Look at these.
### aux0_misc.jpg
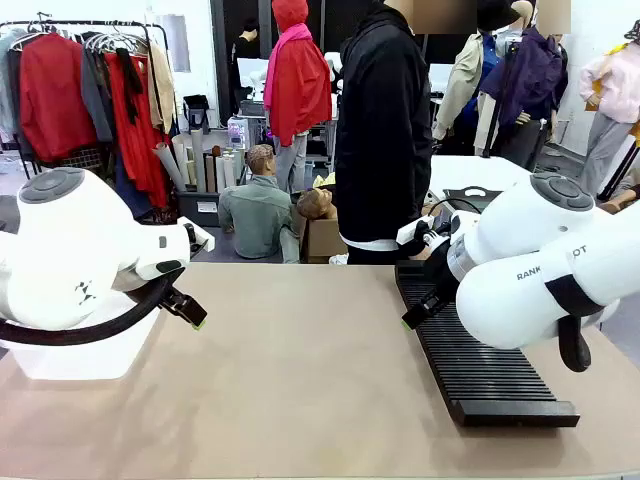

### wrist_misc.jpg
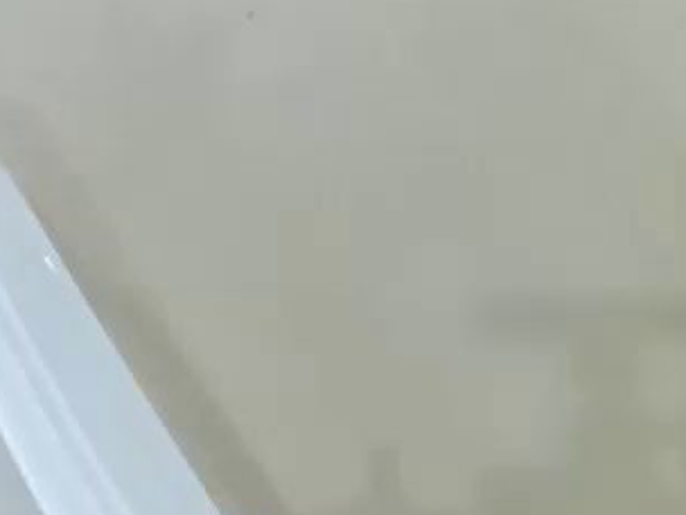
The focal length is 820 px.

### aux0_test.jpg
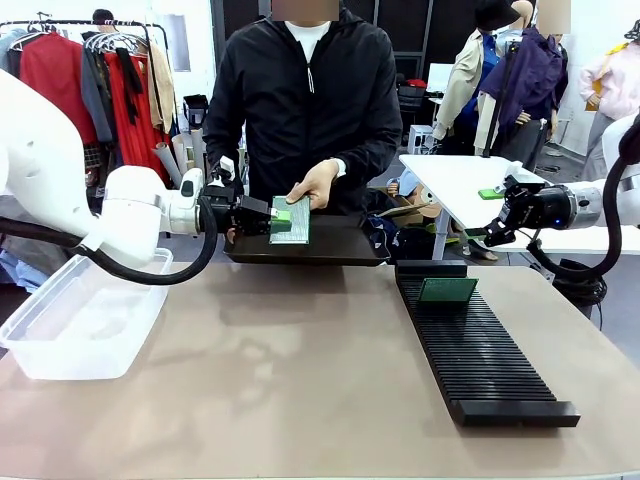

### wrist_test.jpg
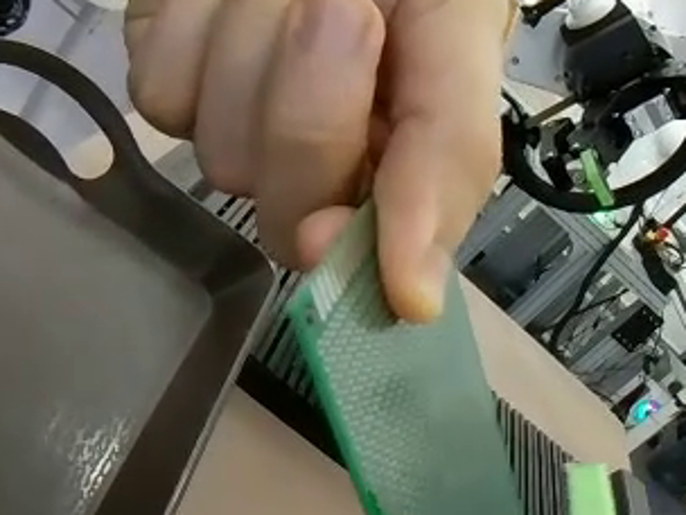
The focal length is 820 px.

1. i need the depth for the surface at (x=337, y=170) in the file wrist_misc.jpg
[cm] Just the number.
27.2
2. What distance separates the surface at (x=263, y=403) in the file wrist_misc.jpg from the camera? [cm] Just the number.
26.7
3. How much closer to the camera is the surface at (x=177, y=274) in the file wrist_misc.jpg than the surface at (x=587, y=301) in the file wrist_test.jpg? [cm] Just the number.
215.4
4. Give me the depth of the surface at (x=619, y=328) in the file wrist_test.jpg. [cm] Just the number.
243.2
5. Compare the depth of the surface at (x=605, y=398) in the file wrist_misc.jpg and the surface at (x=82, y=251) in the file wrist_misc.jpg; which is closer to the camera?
surface at (x=605, y=398) in the file wrist_misc.jpg
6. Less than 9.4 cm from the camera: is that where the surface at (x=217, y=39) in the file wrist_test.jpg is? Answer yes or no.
no
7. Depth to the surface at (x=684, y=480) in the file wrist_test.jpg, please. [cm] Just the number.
317.9
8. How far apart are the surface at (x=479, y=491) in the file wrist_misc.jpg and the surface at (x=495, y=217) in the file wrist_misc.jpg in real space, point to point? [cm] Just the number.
8.5
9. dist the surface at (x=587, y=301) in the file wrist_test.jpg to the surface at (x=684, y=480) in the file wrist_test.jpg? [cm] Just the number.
129.8
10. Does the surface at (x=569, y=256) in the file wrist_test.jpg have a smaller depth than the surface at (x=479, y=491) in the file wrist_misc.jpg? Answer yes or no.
no
